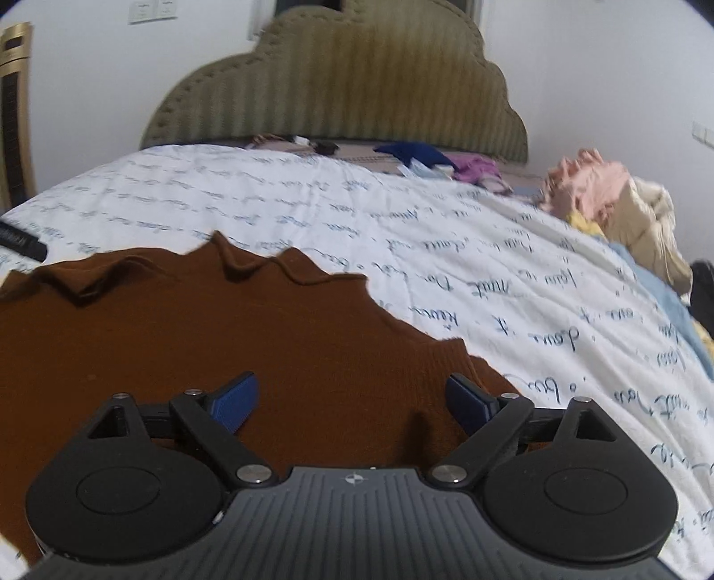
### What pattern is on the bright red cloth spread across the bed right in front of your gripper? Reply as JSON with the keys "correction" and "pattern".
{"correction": "The cloth in front of the gripper is brown, not bright red.", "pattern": "none, it is plain"}

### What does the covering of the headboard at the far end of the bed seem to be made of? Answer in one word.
Fabric

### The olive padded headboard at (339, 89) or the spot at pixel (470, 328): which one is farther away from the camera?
the olive padded headboard at (339, 89)

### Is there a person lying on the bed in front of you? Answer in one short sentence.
No, nobody is lying on the bed.

